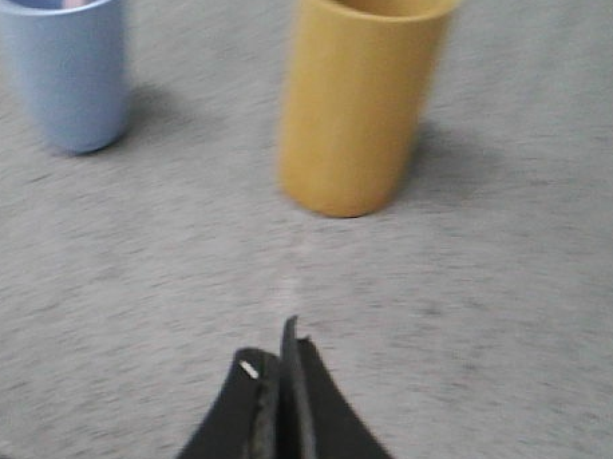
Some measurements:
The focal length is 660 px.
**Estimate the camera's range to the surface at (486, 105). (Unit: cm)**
49.5 cm

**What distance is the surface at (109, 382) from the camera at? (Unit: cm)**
30.9 cm

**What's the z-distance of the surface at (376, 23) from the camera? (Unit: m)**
0.306 m

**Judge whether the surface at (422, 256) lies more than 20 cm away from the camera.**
yes

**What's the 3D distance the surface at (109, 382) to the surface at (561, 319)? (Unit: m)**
0.235 m

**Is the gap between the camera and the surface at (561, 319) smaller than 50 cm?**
yes

